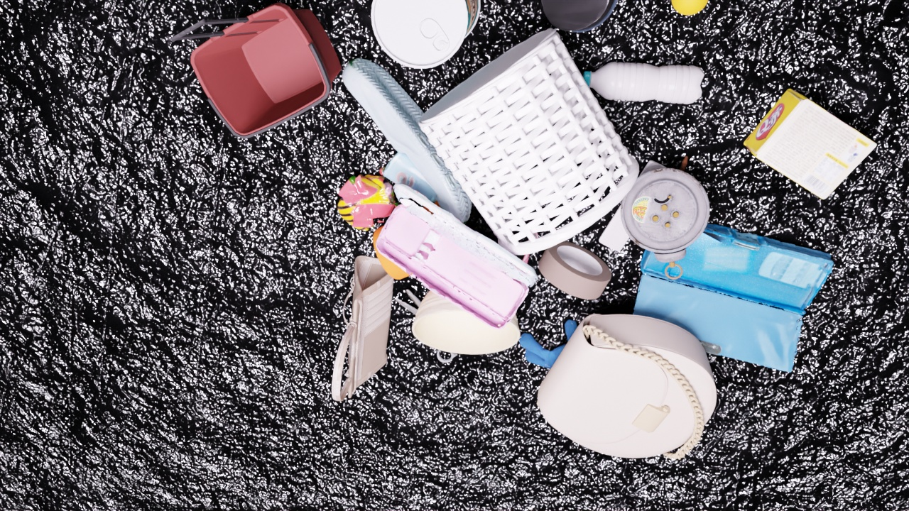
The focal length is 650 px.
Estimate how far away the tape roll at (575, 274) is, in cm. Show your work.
Edges: (544, 251), (605, 288)
Real size parallel to the image plane: about 9.6 cm
Size in the image = sqrt((605 - 544)^2 + (288 - 251)^2) = 71 px
Depth = focal length * real size / size in the image = 650 * 9.6 / 71 = 87.9 cm
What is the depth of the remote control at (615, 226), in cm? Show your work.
Edges: (661, 164), (608, 248)
Real size parallel to the image plane: about 13.2 cm
Size in the image = sqrt((661 - 608)^2 + (248 - 164)^2) = 99 px
Depth = focal length * real size / size in the image = 650 * 13.2 / 99 = 86.7 cm
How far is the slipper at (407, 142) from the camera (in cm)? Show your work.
Edges: (353, 60), (469, 214)
Real size parallel to the image plane: about 24.6 cm
Size in the image = sqrt((469 - 353)^2 + (214 - 60)^2) = 193 px
Depth = focal length * real size / size in the image = 650 * 24.6 / 193 = 82.8 cm
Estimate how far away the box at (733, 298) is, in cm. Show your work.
Edges: (640, 263), (808, 305)
Real size parallel to the image plane: about 23.6 cm
Size in the image = sqrt((808 - 640)^2 + (305 - 263)^2) = 173 px
Depth = focal length * real size / size in the image = 650 * 23.6 / 173 = 88.7 cm
